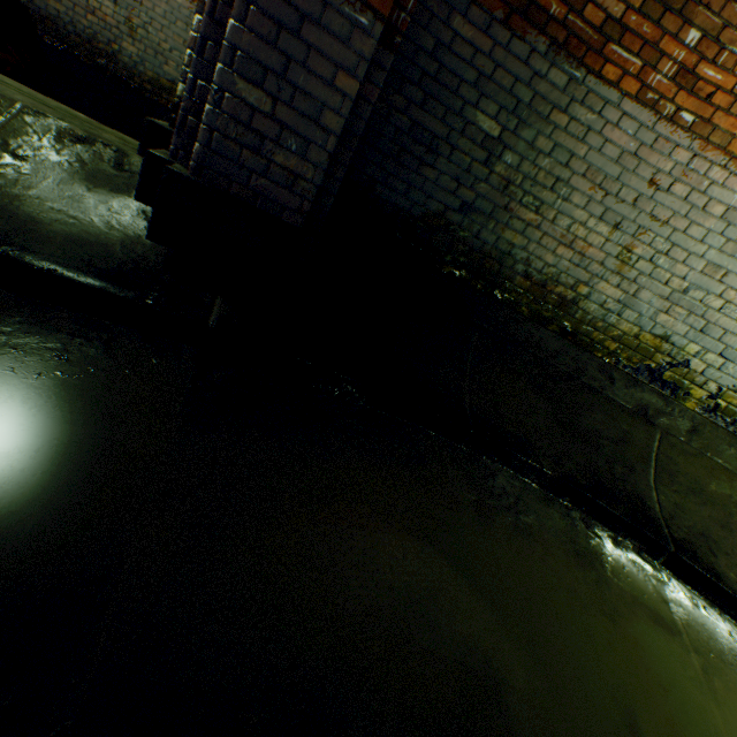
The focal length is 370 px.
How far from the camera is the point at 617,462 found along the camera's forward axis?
2.62 metres

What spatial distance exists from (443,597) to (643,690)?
74 centimetres

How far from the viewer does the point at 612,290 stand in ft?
10.2

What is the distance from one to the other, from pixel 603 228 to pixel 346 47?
2350 millimetres

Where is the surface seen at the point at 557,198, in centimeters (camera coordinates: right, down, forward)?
(150, -135, 293)

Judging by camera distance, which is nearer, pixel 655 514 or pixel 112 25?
pixel 655 514

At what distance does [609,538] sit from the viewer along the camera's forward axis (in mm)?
2008

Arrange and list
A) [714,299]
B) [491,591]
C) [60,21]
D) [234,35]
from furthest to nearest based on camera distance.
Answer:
[60,21], [714,299], [234,35], [491,591]

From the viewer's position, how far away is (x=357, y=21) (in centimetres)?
183

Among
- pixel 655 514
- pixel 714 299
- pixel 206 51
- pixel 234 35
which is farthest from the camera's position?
pixel 714 299

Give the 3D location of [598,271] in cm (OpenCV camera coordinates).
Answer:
(192, -81, 307)

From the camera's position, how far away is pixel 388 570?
1.13 metres

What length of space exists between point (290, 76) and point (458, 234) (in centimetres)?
168

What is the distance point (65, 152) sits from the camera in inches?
80.7

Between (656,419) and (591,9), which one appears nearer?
(591,9)

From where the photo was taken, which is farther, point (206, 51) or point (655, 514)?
point (655, 514)

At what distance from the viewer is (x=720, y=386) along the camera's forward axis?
2.97 meters

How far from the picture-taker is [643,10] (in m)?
2.44

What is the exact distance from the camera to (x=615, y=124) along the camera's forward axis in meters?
2.71

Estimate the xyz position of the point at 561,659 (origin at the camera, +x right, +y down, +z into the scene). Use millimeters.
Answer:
(602, 908, 1150)

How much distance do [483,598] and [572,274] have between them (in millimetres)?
2808

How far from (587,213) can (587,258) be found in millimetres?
351

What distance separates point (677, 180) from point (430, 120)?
192 cm
